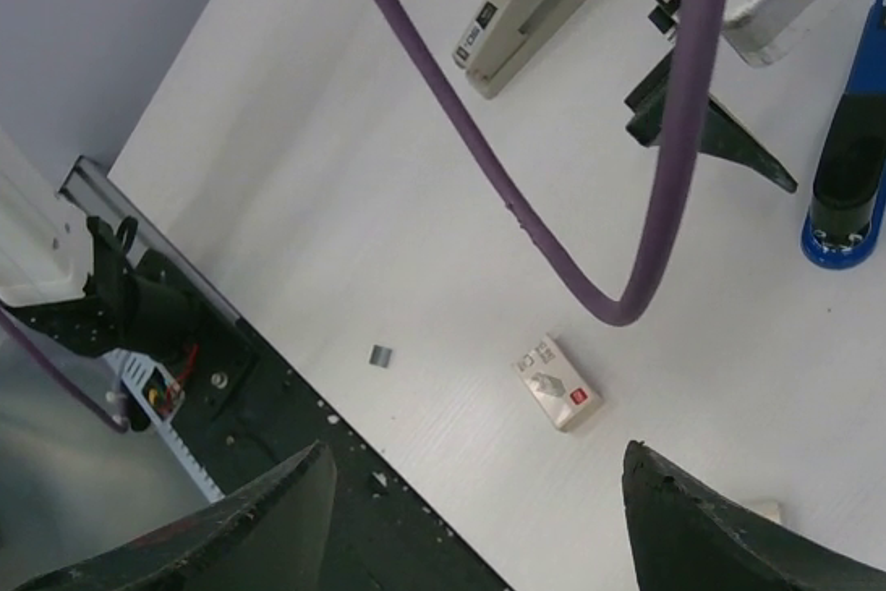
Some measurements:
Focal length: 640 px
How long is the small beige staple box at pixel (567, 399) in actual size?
approx. 5.4 cm
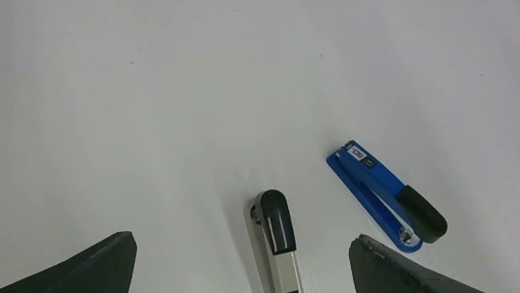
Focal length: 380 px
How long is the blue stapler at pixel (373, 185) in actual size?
approx. 14.3 cm
